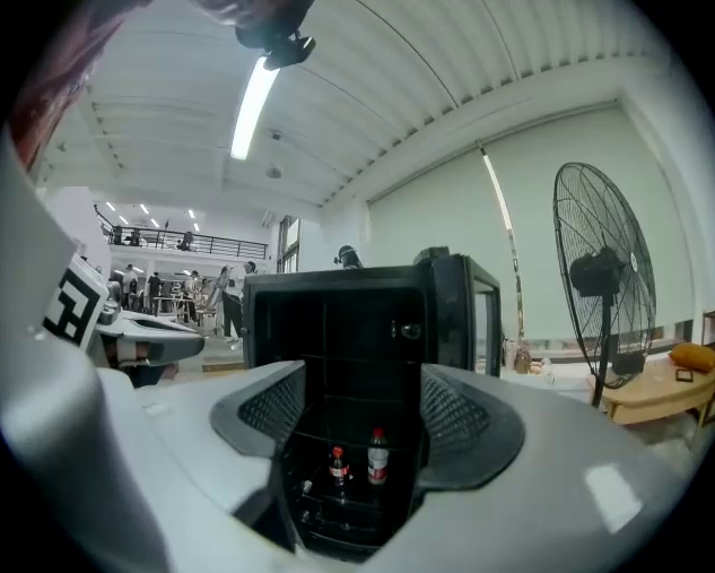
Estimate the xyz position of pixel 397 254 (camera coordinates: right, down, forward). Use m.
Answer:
(0.496, -0.396, 2.080)

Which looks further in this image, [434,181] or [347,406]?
[434,181]

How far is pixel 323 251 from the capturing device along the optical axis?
10.007 feet

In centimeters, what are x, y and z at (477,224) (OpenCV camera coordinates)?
(113.5, -58.2, 136.0)

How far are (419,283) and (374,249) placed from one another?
2.20 m

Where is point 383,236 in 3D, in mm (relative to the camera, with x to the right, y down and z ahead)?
(355, -679, 2251)

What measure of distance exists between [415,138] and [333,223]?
1.81m

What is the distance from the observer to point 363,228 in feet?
7.84

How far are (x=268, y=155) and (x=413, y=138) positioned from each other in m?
1.80

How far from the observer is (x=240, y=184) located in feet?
6.97

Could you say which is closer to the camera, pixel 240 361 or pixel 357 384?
pixel 357 384

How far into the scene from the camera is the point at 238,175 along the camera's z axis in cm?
194.6

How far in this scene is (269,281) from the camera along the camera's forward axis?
0.30 m

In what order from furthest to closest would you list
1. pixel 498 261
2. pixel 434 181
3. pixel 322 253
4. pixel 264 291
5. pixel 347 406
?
pixel 322 253 > pixel 434 181 > pixel 498 261 > pixel 347 406 > pixel 264 291

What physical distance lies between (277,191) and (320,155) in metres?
1.10

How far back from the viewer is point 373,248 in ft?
7.82

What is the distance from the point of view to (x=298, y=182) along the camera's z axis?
232.2 centimetres

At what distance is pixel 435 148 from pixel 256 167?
7.556 feet

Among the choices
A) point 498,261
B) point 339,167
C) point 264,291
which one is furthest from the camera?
point 339,167

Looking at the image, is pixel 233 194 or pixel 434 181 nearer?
pixel 434 181

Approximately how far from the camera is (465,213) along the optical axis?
143.2 cm

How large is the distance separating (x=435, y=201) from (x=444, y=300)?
6.308 ft

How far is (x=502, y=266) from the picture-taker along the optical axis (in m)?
1.22
